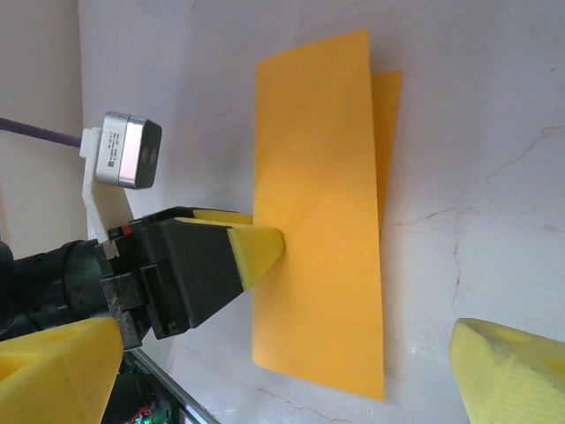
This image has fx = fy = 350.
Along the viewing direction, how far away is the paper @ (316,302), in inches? about 8.3 inches
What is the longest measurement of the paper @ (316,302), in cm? about 20.3 centimeters
